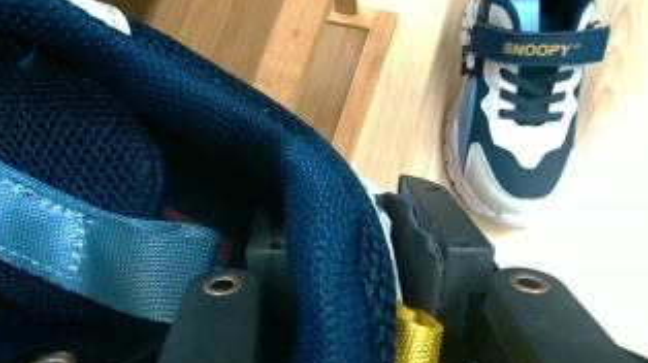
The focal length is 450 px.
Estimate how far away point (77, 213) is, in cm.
9.7
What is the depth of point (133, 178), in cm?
10.0
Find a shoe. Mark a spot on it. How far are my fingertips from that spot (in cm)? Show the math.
Where the fingertips would meet: pixel (341, 207), depth: about 10.8 cm
Shoe: pixel (533, 73), depth: about 30.5 cm
Ahead = object depth - fingertip depth = 30.5 - 10.8 = 19.7 cm
Right of the fingertips: about 14.0 cm
Down from the fingertips: about -10.1 cm
Distance = sqrt(ahead^2 + right^2 + down^2) = sqrt(19.7^2 + 14.0^2 + (-10.1)^2) = 26.2 cm
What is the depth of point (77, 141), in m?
0.098
